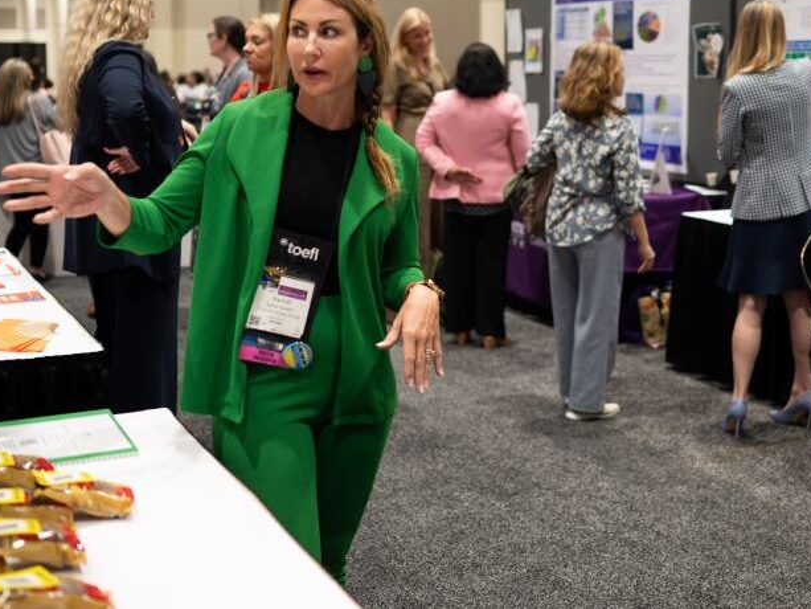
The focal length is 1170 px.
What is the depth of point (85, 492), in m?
1.52
